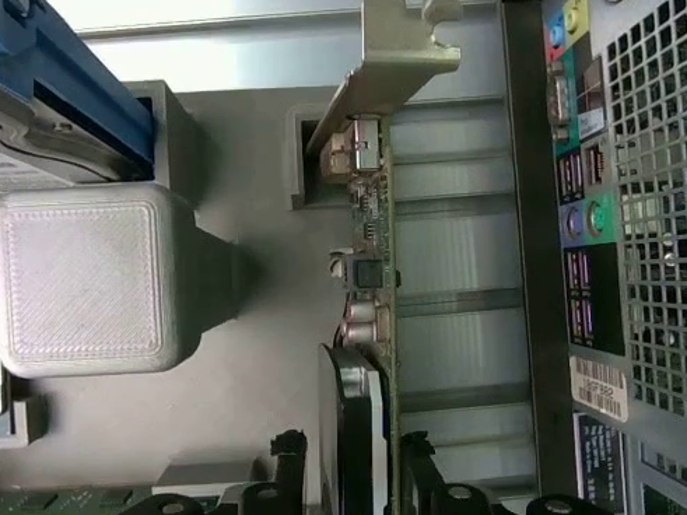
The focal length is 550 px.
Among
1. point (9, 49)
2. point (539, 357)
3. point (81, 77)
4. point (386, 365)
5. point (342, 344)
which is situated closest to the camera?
point (9, 49)

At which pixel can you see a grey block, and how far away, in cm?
(93, 279), 8.0 cm

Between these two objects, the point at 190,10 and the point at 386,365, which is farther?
the point at 190,10

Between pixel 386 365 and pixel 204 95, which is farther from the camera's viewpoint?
pixel 204 95

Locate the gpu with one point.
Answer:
(370,269)

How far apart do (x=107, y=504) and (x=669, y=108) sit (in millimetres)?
224

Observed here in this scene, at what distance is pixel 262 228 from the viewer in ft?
0.727

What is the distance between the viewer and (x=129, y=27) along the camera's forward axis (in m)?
0.226

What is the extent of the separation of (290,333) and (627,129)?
0.450 feet

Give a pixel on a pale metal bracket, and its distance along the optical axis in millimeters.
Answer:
(389, 48), 104 millimeters

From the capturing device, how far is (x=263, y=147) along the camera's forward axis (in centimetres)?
22.3

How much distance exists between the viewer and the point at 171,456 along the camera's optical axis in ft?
0.707

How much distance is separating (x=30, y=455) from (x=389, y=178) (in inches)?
7.21

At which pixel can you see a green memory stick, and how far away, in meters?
(2,505), 0.197 meters

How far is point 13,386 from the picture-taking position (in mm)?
207

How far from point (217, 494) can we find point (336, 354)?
0.081 meters

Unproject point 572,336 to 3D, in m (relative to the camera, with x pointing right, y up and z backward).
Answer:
(0.087, -0.030, -0.211)

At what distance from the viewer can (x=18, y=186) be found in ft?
0.598

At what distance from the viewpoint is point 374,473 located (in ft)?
0.476

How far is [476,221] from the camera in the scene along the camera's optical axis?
231 millimetres

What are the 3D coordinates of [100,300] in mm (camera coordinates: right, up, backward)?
(-36, -6, -80)
